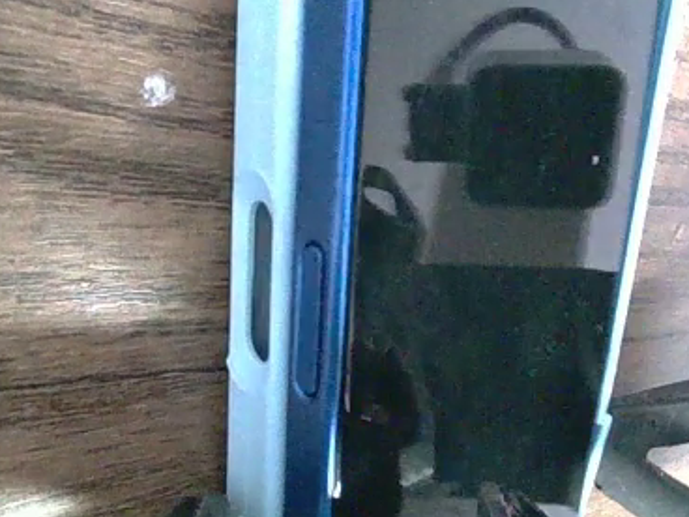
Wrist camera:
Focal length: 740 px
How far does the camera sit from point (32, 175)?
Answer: Maybe 73 mm.
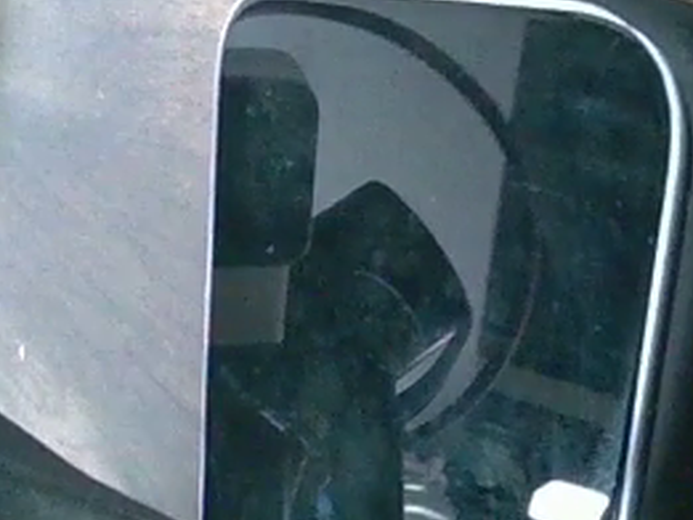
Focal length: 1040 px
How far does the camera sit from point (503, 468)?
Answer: Maybe 100 mm.
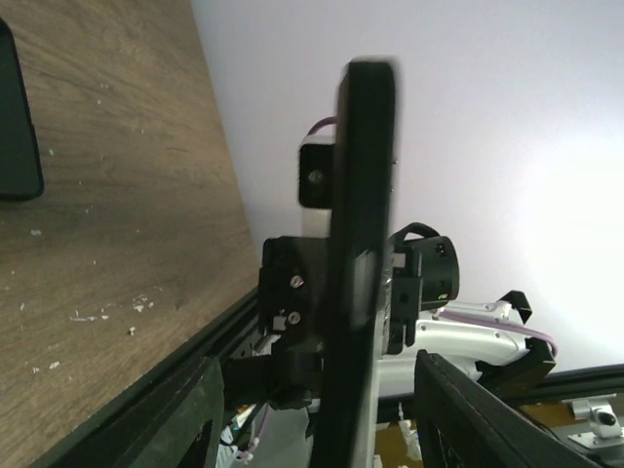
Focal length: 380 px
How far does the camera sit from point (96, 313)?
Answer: Maybe 342 mm.
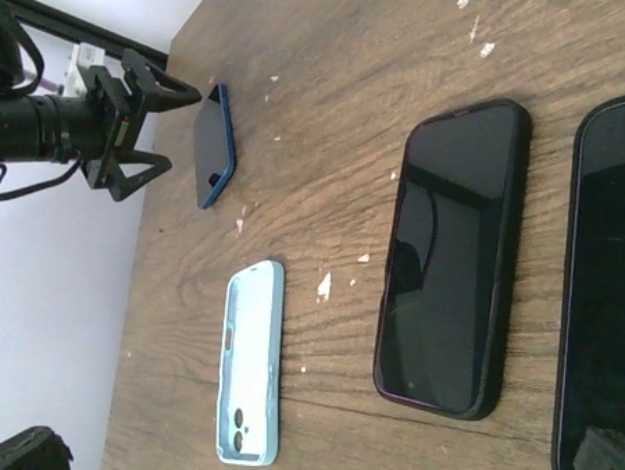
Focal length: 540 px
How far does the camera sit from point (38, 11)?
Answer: Maybe 817 mm.
